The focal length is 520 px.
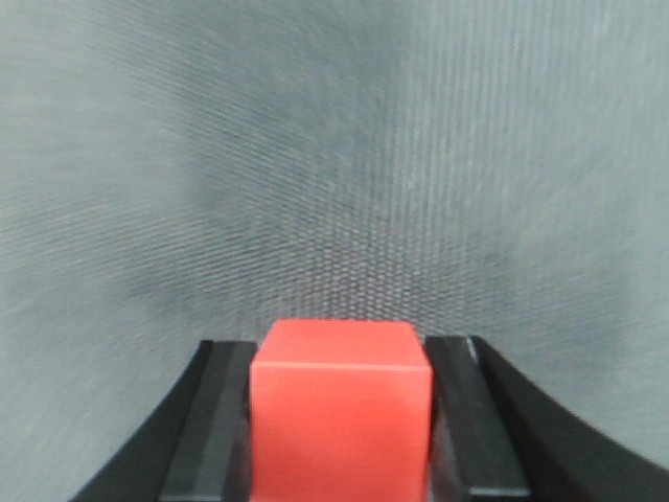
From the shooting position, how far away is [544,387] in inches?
6.16

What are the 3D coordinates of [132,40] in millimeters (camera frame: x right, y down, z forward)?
(-58, -55, 150)

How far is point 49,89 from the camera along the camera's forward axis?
15.1 cm

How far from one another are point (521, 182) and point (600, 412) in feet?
0.242

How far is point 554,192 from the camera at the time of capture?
0.501ft

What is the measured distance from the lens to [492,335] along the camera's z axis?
15.5 centimetres

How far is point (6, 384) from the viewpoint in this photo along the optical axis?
0.156 metres

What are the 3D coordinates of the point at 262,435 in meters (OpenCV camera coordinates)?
(-0.013, 0.038, 0.095)

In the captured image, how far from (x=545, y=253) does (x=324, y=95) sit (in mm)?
80

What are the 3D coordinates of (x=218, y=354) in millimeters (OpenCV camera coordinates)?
(-23, 24, 102)

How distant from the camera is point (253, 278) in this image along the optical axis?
15.4 cm

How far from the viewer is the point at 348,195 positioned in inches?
6.02

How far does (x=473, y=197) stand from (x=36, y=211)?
0.129 m

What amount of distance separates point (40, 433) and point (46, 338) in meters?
0.030

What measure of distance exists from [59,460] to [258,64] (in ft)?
0.440

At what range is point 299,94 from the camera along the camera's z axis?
0.495 feet

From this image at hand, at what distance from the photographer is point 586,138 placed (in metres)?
0.152

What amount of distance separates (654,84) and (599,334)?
0.075 meters
